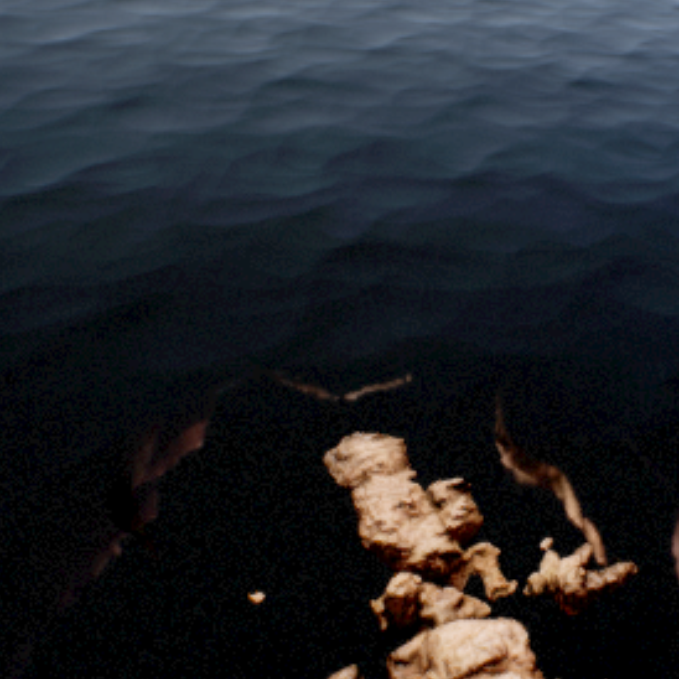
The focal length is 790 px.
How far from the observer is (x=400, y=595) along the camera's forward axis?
1962 centimetres

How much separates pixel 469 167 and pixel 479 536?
82.4 feet

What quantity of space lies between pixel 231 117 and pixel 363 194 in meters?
10.9

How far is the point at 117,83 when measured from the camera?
162ft

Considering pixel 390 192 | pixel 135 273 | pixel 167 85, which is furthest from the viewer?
pixel 167 85

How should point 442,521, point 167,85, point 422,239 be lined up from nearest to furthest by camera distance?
point 442,521 < point 422,239 < point 167,85

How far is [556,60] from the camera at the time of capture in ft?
189

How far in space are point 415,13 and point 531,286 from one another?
39663 mm

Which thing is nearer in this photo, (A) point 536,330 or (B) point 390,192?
(A) point 536,330

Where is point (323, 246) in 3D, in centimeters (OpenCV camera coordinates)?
(-49, -399, 3536)

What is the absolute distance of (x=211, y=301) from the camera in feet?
105

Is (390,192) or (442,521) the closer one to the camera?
(442,521)

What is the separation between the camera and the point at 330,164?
41.9 metres

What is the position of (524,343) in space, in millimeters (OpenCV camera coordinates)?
(7152, 123, 29905)

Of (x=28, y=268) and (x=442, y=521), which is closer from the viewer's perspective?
(x=442, y=521)

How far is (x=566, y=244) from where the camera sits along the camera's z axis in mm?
36048

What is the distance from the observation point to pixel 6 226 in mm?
36144

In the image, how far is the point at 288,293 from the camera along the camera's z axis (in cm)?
3246

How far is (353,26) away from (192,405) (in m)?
42.8

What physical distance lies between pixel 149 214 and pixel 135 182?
321 centimetres

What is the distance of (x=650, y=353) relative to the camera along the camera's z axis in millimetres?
29418

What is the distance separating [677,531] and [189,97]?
37.1 metres

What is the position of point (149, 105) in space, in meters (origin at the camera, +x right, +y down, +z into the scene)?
(-9.88, -12.73, 47.09)
